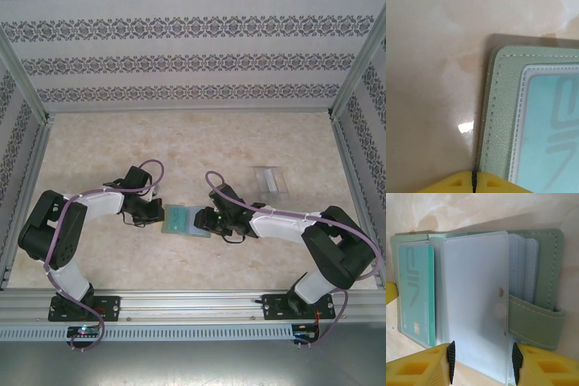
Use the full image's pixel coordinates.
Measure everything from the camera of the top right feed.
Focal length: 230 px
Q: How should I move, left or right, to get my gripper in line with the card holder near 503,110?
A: Right
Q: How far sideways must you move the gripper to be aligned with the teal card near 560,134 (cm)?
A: 4.0 cm to the right
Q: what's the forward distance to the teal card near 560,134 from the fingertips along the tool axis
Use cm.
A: Around 1.9 cm
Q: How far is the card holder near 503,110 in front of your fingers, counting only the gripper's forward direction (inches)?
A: Around 0.3 in
